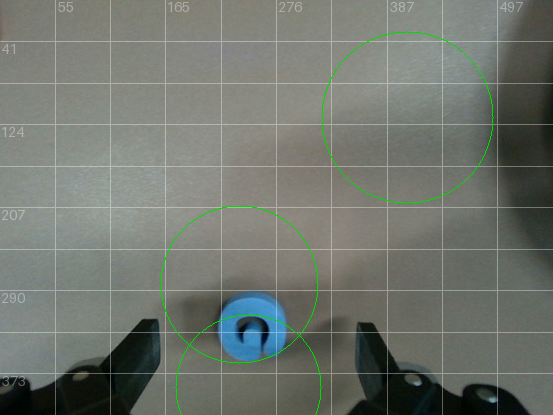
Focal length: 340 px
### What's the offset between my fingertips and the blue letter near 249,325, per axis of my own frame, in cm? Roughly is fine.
0 cm left, 1 cm up, 1 cm back.

